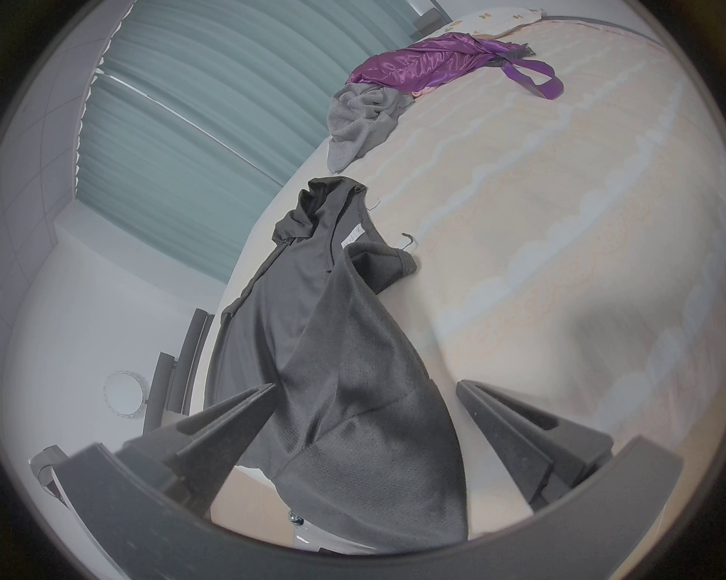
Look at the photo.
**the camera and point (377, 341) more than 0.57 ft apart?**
no

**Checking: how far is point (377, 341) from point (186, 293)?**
9.0 ft

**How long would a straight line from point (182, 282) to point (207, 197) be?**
3.7 ft

